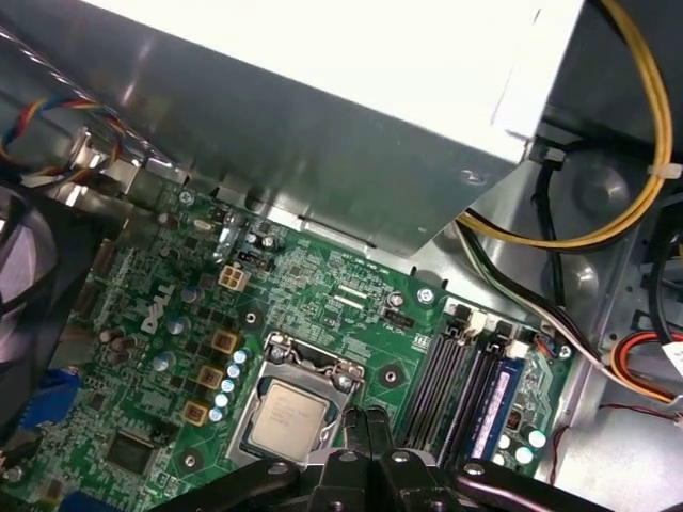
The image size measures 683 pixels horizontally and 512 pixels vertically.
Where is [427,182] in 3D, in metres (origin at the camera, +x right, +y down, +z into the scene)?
(0.021, -0.019, 0.102)

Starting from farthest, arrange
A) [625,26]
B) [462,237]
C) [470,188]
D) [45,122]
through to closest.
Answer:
[462,237]
[45,122]
[625,26]
[470,188]

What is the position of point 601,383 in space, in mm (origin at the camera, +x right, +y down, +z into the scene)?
(131, 62, 211)

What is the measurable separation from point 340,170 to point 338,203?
0.043 meters

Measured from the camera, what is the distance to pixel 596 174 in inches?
9.03

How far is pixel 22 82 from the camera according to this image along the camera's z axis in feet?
0.473

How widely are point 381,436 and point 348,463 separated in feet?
0.088

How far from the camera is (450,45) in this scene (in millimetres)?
76

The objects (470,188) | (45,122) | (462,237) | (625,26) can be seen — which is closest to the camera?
(470,188)

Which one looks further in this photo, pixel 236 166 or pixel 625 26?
pixel 236 166

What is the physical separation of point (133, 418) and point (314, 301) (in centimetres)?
10.8

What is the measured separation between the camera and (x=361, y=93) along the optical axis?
2.99 inches

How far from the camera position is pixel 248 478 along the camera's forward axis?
0.095m

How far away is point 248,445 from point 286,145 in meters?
0.150

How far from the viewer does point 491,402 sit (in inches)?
7.46

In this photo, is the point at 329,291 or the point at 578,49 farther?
the point at 329,291

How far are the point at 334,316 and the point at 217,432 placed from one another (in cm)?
8.2

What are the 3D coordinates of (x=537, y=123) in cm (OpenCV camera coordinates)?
(3.5, -2.5, 7.4)

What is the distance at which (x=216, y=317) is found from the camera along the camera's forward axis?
214 mm

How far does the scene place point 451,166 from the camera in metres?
0.087

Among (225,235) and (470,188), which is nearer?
(470,188)

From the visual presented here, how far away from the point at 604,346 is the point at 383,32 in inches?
8.03

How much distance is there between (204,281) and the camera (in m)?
0.211
